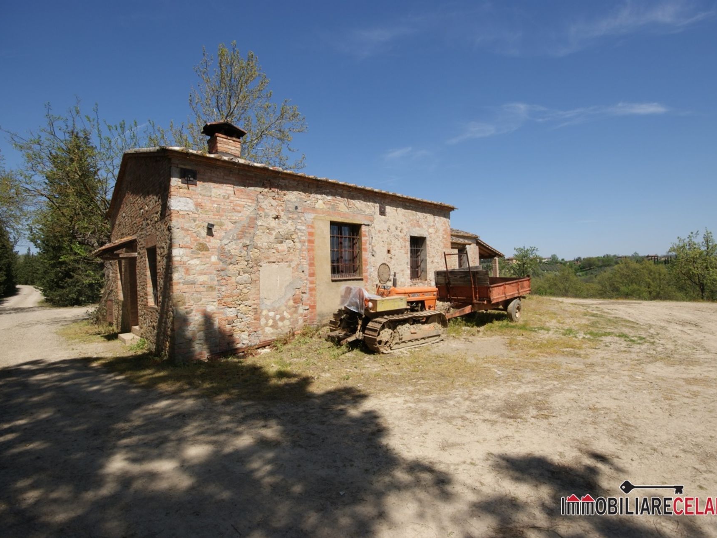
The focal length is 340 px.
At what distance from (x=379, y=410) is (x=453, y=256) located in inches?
447

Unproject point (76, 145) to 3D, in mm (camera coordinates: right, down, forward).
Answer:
(-12242, -5396, 15261)

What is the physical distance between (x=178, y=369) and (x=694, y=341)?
1204 centimetres

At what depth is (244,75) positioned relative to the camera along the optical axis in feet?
58.6

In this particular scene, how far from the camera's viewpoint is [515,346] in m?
7.87

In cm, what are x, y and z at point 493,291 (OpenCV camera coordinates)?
(388, 64, 949)

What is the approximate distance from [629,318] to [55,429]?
14768 mm

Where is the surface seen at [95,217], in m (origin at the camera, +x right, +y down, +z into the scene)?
(-11.50, -2.27, 15.33)

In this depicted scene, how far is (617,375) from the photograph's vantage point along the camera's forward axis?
5650 millimetres

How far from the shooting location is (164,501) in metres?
2.86

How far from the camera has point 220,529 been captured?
2495mm

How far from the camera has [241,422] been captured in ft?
14.5

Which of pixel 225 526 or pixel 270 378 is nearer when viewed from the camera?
pixel 225 526

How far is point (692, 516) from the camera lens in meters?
2.47

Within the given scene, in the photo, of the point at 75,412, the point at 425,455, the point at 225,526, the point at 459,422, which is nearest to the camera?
the point at 225,526

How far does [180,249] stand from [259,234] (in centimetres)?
175

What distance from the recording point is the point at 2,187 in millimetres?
16909

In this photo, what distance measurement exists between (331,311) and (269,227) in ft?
9.47

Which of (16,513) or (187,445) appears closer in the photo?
(16,513)

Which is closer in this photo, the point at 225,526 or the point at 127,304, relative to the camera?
the point at 225,526

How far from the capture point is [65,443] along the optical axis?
13.1 feet

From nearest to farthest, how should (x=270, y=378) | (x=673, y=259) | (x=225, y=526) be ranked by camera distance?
1. (x=225, y=526)
2. (x=270, y=378)
3. (x=673, y=259)

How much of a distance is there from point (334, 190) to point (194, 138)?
39.1 feet
